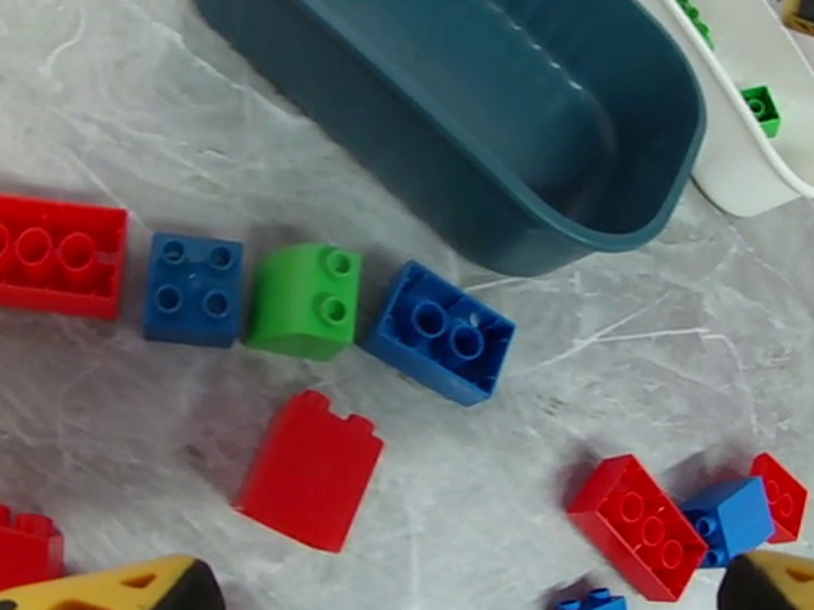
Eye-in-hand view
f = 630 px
Measuring how far the blue lego @ column 435, row 333 is from the red lego @ column 39, row 255, with the tape's end hooked on the red lego @ column 39, row 255, which way does the tape run across the photo: right or left?
right
The arm nudges the blue lego @ column 435, row 333 directly toward the red lego @ column 39, row 255. In which image direction does the blue lego @ column 435, row 333 move, left or right?
left
